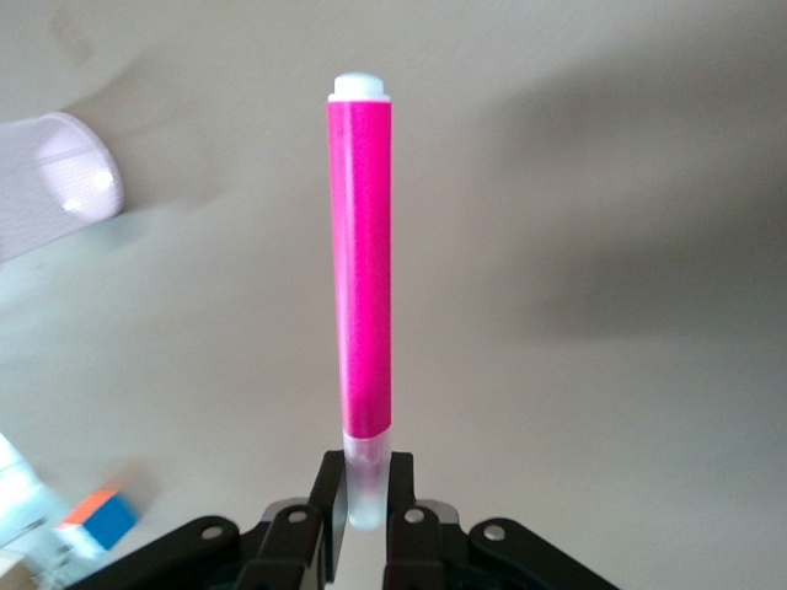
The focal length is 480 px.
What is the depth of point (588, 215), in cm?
22.8
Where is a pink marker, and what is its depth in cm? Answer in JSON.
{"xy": [359, 105], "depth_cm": 10.4}
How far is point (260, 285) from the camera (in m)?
0.34
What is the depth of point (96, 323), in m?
0.46
